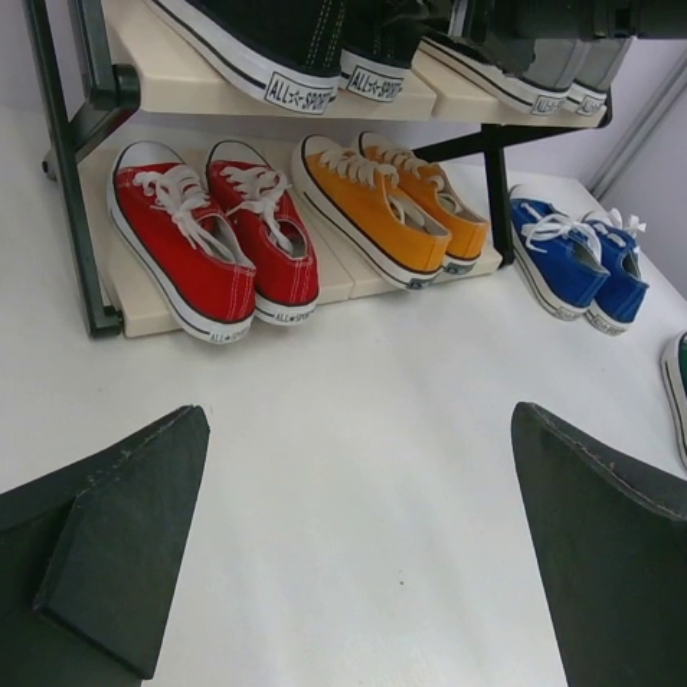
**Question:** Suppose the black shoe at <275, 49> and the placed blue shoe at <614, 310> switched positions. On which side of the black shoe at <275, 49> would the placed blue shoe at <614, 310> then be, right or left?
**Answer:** left

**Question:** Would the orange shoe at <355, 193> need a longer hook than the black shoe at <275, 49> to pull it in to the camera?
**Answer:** yes

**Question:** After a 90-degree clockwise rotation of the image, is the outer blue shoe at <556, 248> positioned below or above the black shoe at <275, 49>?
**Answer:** below

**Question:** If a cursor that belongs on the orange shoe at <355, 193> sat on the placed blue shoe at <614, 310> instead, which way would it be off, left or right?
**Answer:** right

